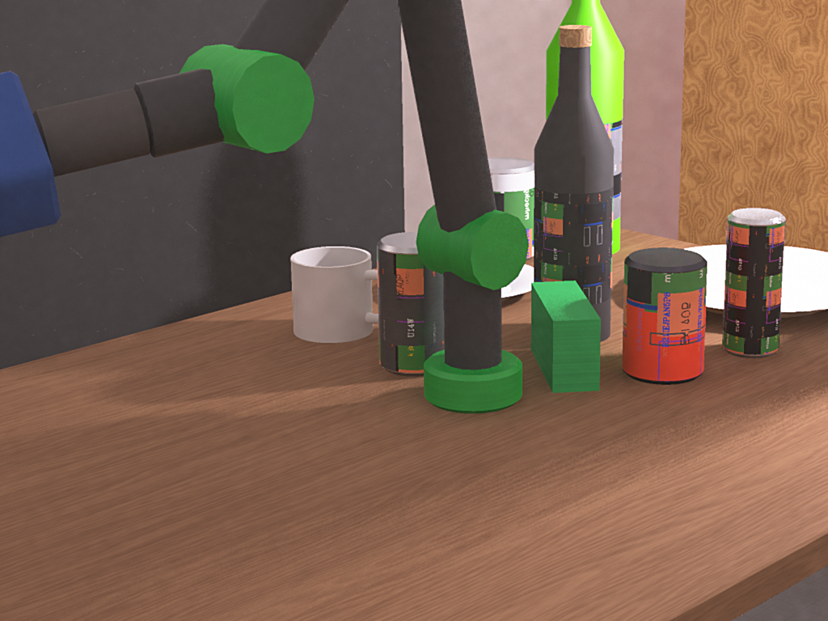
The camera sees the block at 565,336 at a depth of 1.43 m.
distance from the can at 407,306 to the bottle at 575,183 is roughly 0.20 m
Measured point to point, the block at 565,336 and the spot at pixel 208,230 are 0.76 m apart.
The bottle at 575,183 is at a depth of 1.53 m.
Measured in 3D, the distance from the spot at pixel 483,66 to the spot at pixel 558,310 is 2.86 m.
